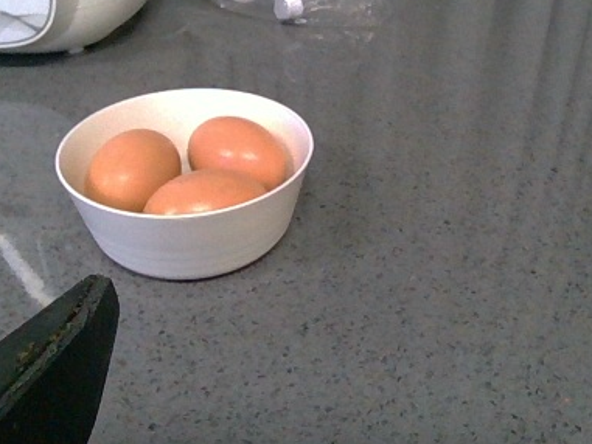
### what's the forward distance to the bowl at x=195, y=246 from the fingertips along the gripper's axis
~12.6 cm.

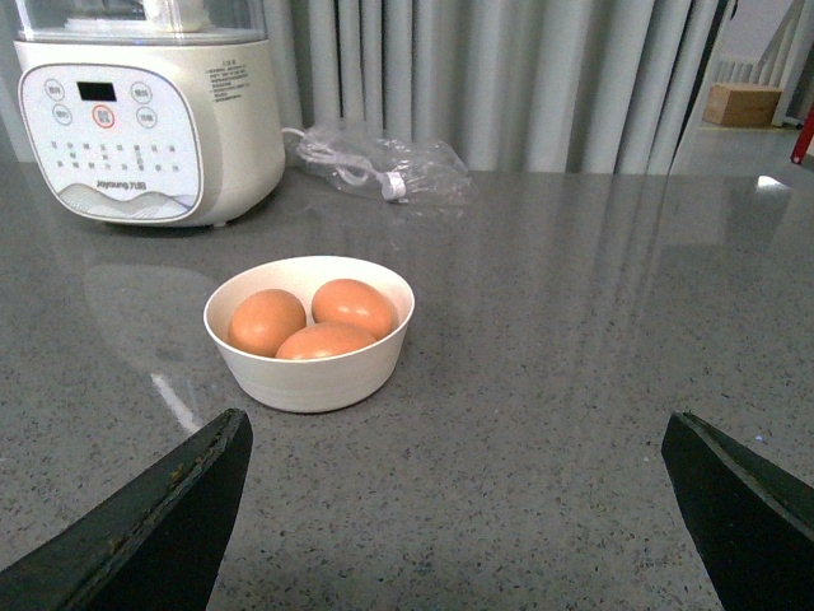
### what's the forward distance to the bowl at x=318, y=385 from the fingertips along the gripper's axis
~12.7 cm.

